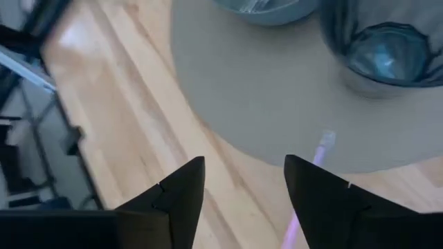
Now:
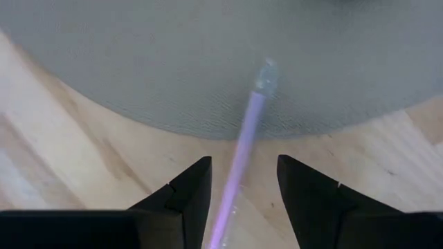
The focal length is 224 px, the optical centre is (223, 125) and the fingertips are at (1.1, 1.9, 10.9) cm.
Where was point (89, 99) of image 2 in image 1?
[224, 140]
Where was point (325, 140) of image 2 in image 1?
[364, 177]
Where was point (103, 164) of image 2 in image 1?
[228, 177]
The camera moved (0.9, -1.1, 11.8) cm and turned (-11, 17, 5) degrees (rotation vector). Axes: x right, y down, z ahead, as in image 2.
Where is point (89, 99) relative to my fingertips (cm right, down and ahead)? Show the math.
Match in image 1: (224, 140)
Lens distortion: small
Corrected for the turn = (224, 140) rotated by (11, -17, -5) degrees = (155, 99)
Parallax in x = 155 - 89 = 66 px
Pixels from centre = 155 - 223 = -68 px
Depth = (focal length · move right - pixels from centre · move ahead) / parallax = (224 · 0.9 - (-68) · 11.8) / 66 = (201.6 - (-802.4)) / 66 = 1004 / 66 = 15.2 cm
Right of the camera = (x - centre x) · depth / focal length = (89 - 223) · 15.2 / 224 = -9.1 cm
Down from the camera = (y - centre y) · depth / focal length = (99 - 125) · 15.2 / 224 = -1.8 cm
From the fingertips = (right, down, depth) - fingertips = (-9.1, -1.8, 15.2) - (1.1, 1.9, 10.9) = (-10.2, -3.7, 4.3) cm
Is that point where the fingertips would close? no
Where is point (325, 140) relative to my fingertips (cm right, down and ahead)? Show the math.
Match in image 1: (364, 177)
Lens distortion: small
Corrected for the turn = (364, 177) rotated by (11, -17, -5) degrees = (284, 121)
Parallax in x = 284 - 325 = -41 px
Pixels from centre = 284 - 223 = 61 px
Depth = (focal length · move right - pixels from centre · move ahead) / parallax = (224 · 0.9 - 61 · 11.8) / (-41) = (201.6 - 719.8) / (-41) = -518.2 / (-41) = 12.6 cm
Right of the camera = (x - centre x) · depth / focal length = (325 - 223) · 12.6 / 224 = 5.7 cm
Down from the camera = (y - centre y) · depth / focal length = (140 - 125) · 12.6 / 224 = 0.8 cm
From the fingertips = (right, down, depth) - fingertips = (5.7, 0.8, 12.6) - (1.1, 1.9, 10.9) = (4.6, -1.1, 1.7) cm
Is that point where the fingertips would close? no
